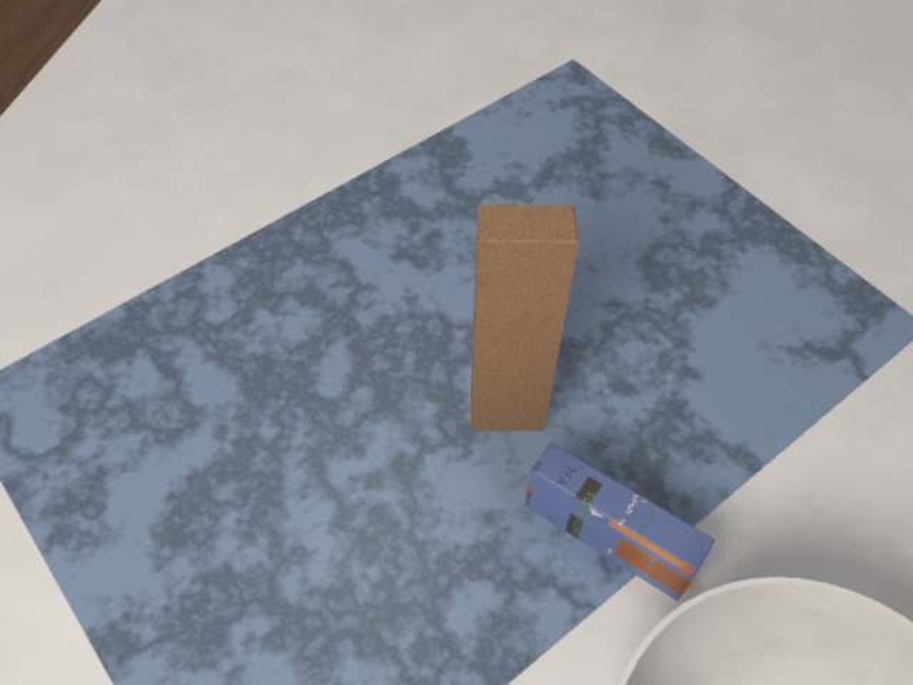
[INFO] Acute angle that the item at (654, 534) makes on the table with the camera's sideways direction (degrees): 35
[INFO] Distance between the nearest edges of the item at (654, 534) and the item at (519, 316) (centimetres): 2.7
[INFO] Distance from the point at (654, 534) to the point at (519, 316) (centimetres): 11.1
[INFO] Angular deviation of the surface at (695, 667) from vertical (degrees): 20
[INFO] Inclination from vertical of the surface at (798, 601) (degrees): 6
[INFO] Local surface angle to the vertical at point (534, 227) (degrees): 90
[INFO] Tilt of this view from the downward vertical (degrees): 34
